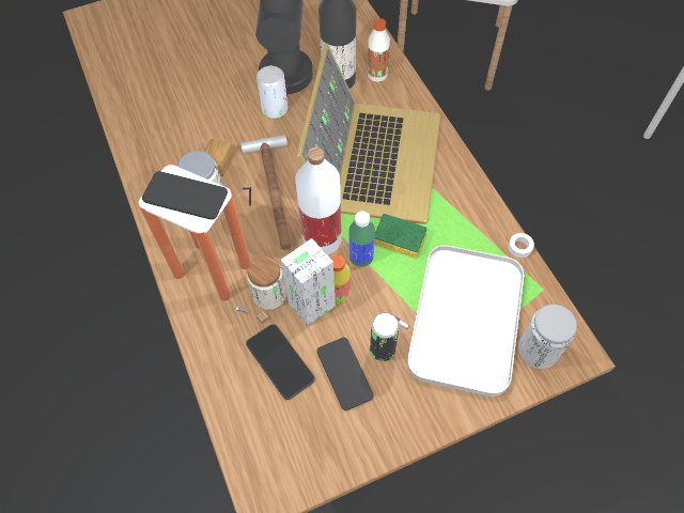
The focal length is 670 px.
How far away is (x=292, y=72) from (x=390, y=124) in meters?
0.29

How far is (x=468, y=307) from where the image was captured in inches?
56.63

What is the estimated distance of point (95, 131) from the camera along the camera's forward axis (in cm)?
272.1

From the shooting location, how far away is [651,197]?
8.315 ft

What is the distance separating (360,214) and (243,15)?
845 millimetres

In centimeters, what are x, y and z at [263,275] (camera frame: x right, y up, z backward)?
(-15.7, -3.7, -135.0)

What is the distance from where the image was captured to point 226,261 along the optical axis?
4.935ft

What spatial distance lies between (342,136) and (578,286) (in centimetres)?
117.6

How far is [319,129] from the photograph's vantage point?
148.9 centimetres

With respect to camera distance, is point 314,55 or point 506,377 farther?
point 314,55

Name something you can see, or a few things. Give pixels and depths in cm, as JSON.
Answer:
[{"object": "block", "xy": [220, 154], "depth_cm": 159.5}, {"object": "tray", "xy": [467, 321], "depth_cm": 142.3}, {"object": "phone", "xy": [345, 373], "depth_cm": 136.5}, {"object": "box", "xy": [309, 281], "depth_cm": 126.7}]

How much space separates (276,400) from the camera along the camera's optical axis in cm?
134.8

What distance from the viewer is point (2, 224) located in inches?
98.82

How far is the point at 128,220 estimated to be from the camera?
2.51 meters

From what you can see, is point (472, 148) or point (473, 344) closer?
point (473, 344)

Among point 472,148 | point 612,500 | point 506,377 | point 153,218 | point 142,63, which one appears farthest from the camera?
point 472,148

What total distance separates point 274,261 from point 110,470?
3.662 feet

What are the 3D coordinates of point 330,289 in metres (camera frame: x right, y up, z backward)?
(-0.023, -0.066, -1.362)
